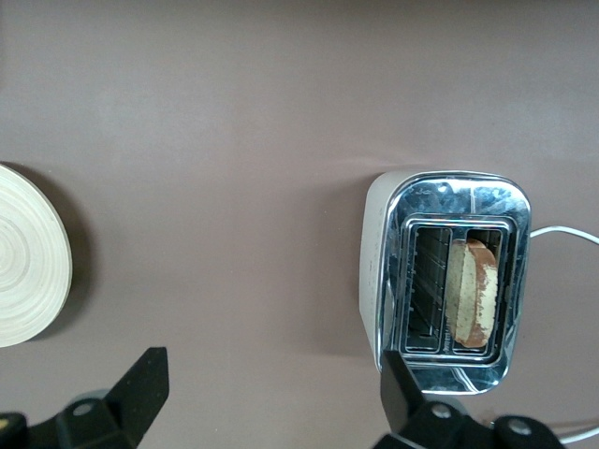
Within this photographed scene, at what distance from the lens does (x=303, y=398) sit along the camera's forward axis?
2.000 feet

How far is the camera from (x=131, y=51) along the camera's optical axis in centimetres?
52.6

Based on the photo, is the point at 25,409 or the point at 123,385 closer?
the point at 123,385

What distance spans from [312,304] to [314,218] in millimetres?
139

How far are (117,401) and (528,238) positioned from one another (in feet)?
1.285

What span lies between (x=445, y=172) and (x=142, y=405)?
0.339 meters

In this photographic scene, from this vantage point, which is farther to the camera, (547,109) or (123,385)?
(547,109)

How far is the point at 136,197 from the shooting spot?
56.3cm

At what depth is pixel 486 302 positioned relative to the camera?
0.335m

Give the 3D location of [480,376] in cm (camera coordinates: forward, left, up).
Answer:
(39.1, -19.5, -16.4)

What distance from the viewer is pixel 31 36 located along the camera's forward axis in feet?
1.729

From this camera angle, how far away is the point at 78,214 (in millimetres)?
571

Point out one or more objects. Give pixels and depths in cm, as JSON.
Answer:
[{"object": "robots", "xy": [140, 397], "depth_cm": 12.4}, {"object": "toaster", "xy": [379, 271], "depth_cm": 39.0}]

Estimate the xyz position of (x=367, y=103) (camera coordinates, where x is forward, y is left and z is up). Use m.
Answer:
(0.527, -0.095, 0.179)

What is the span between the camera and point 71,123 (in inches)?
21.52

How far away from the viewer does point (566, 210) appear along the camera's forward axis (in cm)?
54.2

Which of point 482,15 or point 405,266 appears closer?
point 405,266

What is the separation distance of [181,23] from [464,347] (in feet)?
1.856
